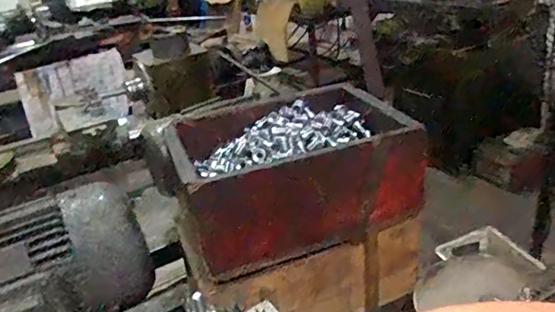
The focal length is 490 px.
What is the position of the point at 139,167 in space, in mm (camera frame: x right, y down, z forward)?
(-357, 30, 1258)

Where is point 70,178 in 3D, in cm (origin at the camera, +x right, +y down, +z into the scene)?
(-51.9, 5.6, 121.9)

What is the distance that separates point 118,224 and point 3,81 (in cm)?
230.0

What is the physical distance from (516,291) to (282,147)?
0.372m

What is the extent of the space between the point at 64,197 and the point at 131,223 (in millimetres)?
99

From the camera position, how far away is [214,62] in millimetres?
1408

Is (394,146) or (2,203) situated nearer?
(394,146)

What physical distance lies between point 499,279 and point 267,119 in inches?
16.70

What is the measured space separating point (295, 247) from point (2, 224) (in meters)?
0.397

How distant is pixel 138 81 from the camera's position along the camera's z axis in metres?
1.347

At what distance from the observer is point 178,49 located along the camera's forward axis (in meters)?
1.378

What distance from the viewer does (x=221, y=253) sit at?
0.683 meters

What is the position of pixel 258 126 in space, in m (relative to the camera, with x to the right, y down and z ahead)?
(-0.031, -0.049, 0.821)

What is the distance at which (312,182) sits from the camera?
2.267 feet

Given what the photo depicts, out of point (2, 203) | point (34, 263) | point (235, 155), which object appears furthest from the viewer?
point (2, 203)

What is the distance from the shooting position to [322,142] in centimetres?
77.1

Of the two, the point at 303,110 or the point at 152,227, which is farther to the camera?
the point at 152,227

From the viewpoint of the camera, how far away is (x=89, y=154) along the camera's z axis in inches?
47.93

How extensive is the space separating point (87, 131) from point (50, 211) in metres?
0.562

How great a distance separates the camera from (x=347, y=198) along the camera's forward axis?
70.8 cm

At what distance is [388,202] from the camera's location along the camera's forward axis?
2.379ft

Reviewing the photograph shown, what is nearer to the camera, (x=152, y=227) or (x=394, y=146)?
(x=394, y=146)

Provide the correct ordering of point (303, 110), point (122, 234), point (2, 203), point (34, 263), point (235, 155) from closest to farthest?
point (34, 263) < point (122, 234) < point (235, 155) < point (303, 110) < point (2, 203)
